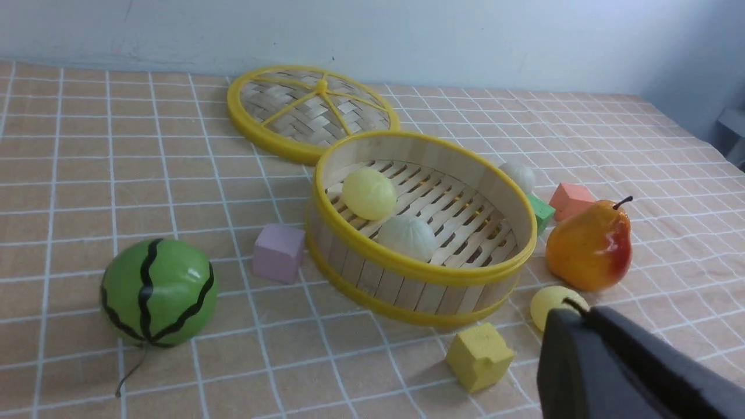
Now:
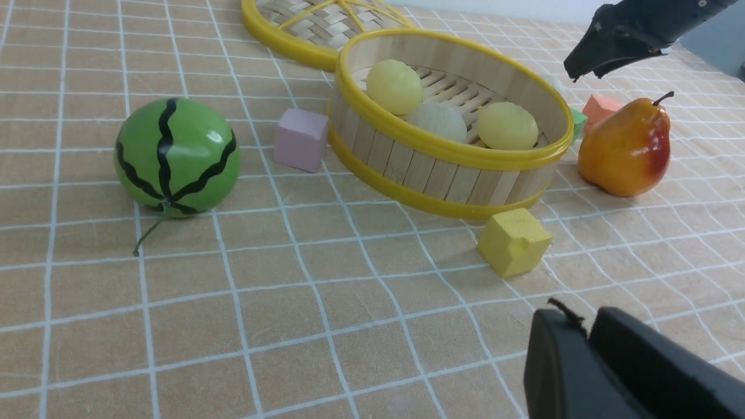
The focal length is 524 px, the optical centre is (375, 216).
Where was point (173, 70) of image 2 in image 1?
[159, 176]
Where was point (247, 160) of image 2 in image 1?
[226, 275]
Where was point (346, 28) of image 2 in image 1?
[326, 121]
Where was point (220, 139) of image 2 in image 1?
[198, 278]
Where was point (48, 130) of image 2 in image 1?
[38, 254]
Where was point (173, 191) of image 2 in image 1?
[153, 333]
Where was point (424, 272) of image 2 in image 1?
[392, 391]
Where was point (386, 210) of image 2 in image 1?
[359, 323]
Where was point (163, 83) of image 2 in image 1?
[149, 192]
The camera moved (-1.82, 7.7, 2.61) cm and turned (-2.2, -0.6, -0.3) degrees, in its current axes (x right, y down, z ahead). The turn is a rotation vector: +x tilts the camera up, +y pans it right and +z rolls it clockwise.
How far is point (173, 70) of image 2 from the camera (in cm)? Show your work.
Same point in image 1: (159, 176)
Lens distortion: small
Without the rotation = (159, 176) rotated by (2.2, 0.6, 0.3) degrees = (165, 155)
Shift in y = 155 - 70 = 85 px
Pixels from centre = 155 - 216 = -61 px
Depth = (focal length * move down - pixels from centre * move ahead) / shift = (524 * 7.7 - (-61) * 2.61) / 85 = (4034.8 - (-159.21)) / 85 = 4194.01 / 85 = 49.3 cm
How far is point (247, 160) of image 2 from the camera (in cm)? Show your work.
Same point in image 1: (226, 275)
Lens distortion: small
Without the rotation = (226, 275) rotated by (2.2, 0.6, 0.3) degrees = (232, 254)
Shift in y = 254 - 160 = 94 px
Pixels from centre = 254 - 216 = 38 px
Depth = (focal length * move down - pixels from centre * move ahead) / shift = (524 * 7.7 - 38 * 2.61) / 94 = (4034.8 - 99.18) / 94 = 3935.62 / 94 = 41.9 cm
